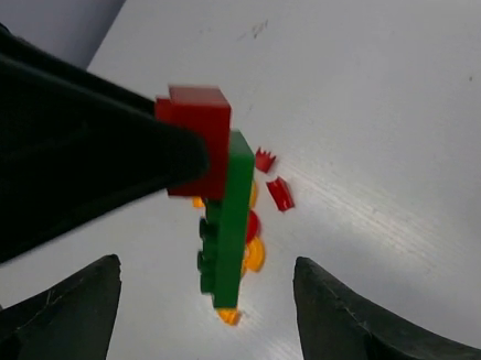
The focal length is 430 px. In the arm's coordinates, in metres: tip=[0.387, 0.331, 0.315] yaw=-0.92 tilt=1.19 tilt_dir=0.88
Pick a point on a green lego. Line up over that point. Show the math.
Green lego: at (223, 227)
Where the gripper would land: (229, 272)
Offset right in the picture ≈ 0.003 m
Offset up in the picture ≈ 0.015 m
Picture right, in the arm's axes = (cos(yaw), sin(yaw)) = (cos(-0.92), sin(-0.92)) = (0.606, -0.796)
Picture up, in the arm's axes = (-sin(yaw), cos(yaw)) = (0.796, 0.606)
Move = offset right × picture right + offset up × picture up = 0.003 × (0.606, -0.796) + 0.015 × (0.796, 0.606) = (0.014, 0.007) m
Target = tip + move = (0.387, 0.331) + (0.014, 0.007) = (0.401, 0.338) m
Length of the move = √(0.014² + 0.007²) = 0.016 m
Already lined up (within 0.02 m)? 0.016 < 0.02, so yes
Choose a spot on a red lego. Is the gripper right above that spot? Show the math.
Red lego: at (279, 188)
Where the gripper would land: (229, 272)
Offset right in the picture ≈ -0.084 m, ignoring height (the point only appears right of the landing spot because of the viewpoint)
Offset up in the picture ≈ 0.121 m
Picture right, in the arm's axes = (cos(yaw), sin(yaw)) = (cos(-0.92), sin(-0.92)) = (0.606, -0.796)
Picture up, in the arm's axes = (-sin(yaw), cos(yaw)) = (0.796, 0.606)
Move = offset right × picture right + offset up × picture up = -0.084 × (0.606, -0.796) + 0.121 × (0.796, 0.606) = (0.045, 0.140) m
Target = tip + move = (0.387, 0.331) + (0.045, 0.140) = (0.432, 0.471) m
Length of the move = √(0.045² + 0.140²) = 0.147 m
Lined up (within 0.02 m)? 0.147 ≥ 0.02, so no
